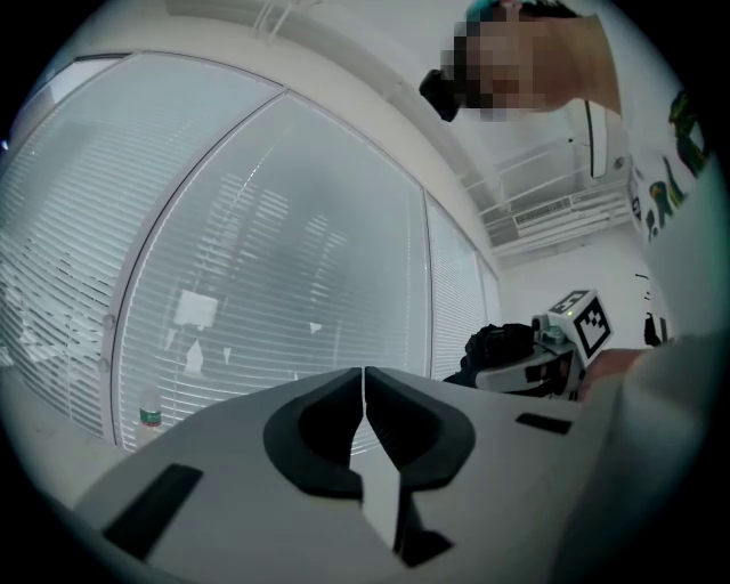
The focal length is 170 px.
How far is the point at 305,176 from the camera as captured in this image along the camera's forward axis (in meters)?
0.529

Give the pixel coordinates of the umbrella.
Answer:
[497,341]

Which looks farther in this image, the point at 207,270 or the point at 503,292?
the point at 503,292

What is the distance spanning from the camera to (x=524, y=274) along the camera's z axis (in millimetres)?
2111

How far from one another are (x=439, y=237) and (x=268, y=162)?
1031 millimetres

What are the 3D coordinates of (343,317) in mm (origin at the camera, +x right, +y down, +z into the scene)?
(-66, 84, 530)

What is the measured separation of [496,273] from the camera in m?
2.224

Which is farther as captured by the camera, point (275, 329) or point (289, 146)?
point (289, 146)

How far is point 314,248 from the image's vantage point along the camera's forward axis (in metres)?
0.511

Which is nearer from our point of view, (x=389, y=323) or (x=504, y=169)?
(x=389, y=323)

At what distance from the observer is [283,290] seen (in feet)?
1.417

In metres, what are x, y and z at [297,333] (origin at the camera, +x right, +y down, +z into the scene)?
(-0.180, 0.115, 0.433)

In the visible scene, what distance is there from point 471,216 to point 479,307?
1.213m

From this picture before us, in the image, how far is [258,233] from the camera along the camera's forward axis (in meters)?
0.410

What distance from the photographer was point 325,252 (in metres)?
0.532

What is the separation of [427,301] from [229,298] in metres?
0.792

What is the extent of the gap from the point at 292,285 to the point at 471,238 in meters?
1.808

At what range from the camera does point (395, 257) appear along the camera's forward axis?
738 millimetres
